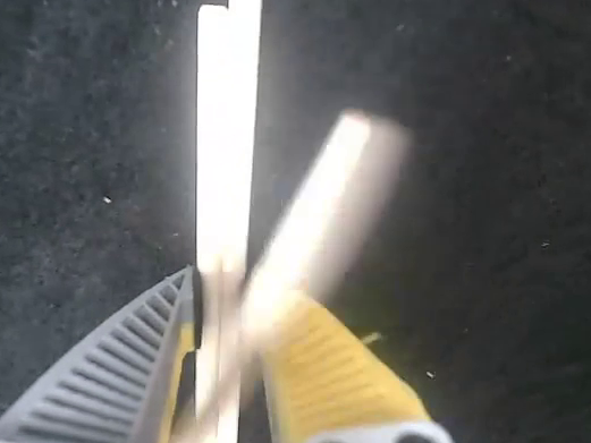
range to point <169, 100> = 10 cm
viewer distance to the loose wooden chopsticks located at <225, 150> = 11 cm
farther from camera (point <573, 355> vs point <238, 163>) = point <573, 355>
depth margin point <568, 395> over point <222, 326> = 3 cm
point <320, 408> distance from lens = 9 cm
